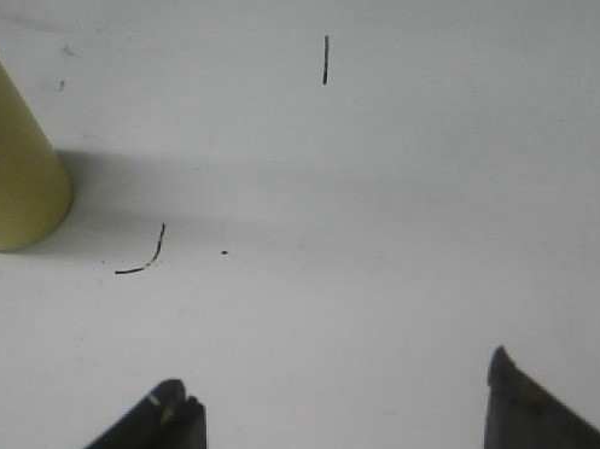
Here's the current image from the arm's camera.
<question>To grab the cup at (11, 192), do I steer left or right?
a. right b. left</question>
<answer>b</answer>
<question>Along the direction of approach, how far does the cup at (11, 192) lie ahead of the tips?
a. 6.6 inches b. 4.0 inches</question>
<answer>a</answer>
